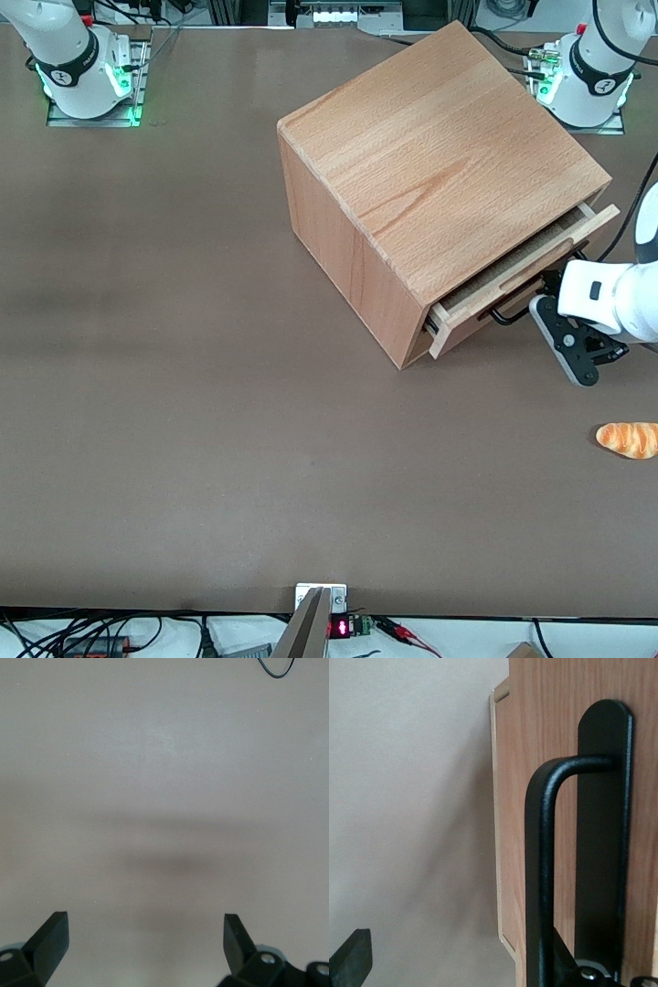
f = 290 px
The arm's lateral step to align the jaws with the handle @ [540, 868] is 36 mm right.
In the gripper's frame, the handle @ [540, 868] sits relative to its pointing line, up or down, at 46 mm up.
